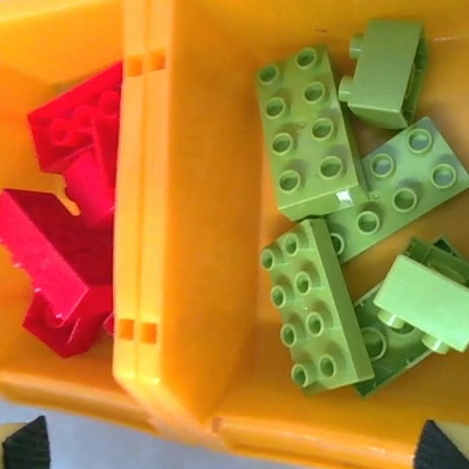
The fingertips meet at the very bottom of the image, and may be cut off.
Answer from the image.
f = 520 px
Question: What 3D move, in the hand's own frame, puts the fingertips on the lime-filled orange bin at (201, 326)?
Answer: left: 0.4 inches, down: 1.4 inches and forward: 3.6 inches

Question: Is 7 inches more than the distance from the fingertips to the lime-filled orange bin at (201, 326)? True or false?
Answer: true

